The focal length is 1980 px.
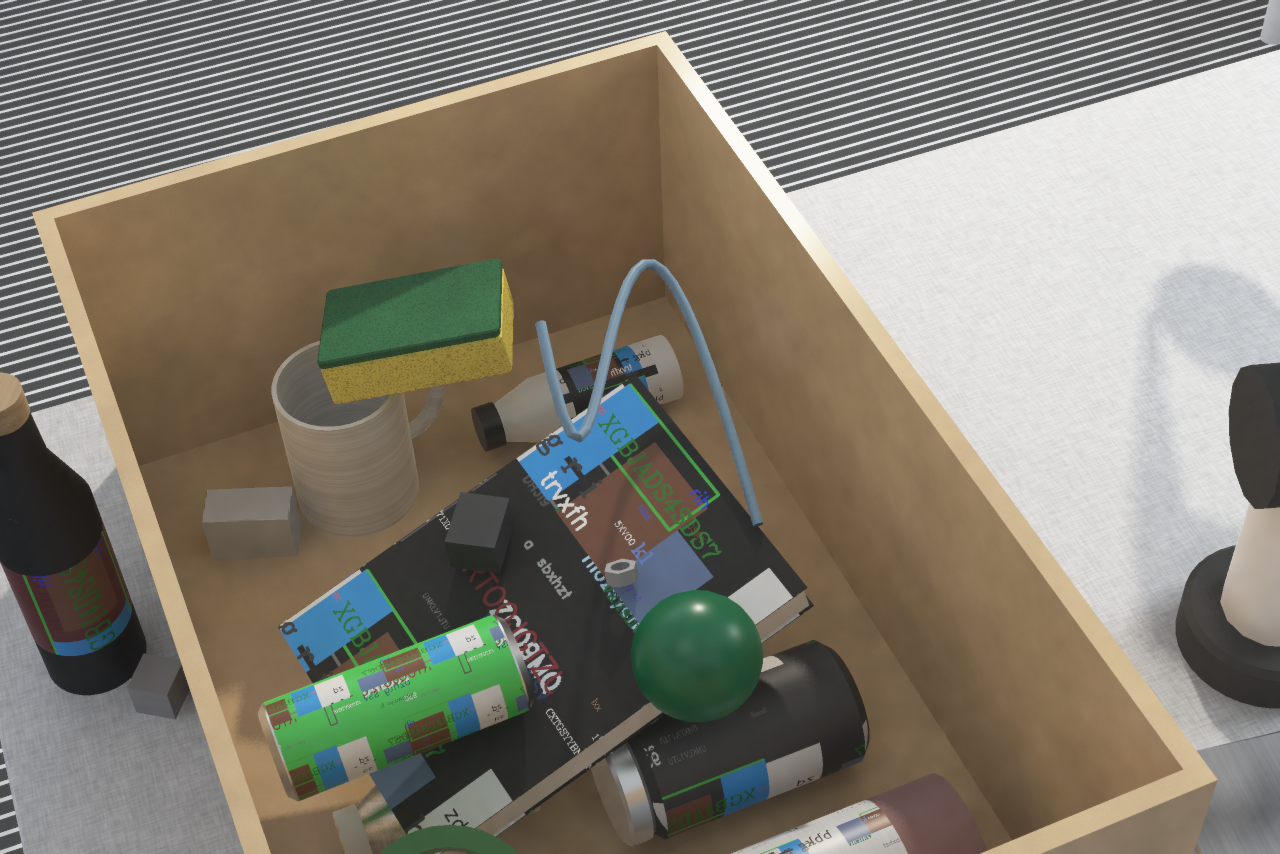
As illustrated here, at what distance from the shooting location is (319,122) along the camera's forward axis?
249.8cm

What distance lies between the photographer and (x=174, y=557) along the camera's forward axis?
124.6cm

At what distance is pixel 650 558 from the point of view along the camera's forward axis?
1068 millimetres

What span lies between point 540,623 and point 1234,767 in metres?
0.40

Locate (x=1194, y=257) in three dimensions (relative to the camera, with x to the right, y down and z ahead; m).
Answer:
(0.394, -0.120, 1.404)

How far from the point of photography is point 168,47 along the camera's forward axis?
102.94 inches

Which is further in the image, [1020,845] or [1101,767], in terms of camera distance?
[1101,767]

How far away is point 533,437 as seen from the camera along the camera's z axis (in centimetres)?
127.9

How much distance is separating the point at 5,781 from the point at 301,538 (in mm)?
756

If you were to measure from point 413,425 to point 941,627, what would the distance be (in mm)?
381

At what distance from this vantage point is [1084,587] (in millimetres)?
1210

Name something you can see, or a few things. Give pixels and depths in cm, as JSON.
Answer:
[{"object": "bottle", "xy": [61, 560], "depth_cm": 109.1}]

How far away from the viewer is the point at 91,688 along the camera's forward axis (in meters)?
1.18

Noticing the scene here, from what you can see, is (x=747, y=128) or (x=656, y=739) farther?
(x=747, y=128)

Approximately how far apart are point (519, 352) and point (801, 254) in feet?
1.01

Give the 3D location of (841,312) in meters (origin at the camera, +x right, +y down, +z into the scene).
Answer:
(0.110, -0.062, 1.079)

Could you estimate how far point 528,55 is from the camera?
101.46 inches

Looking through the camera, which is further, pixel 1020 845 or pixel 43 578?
pixel 43 578
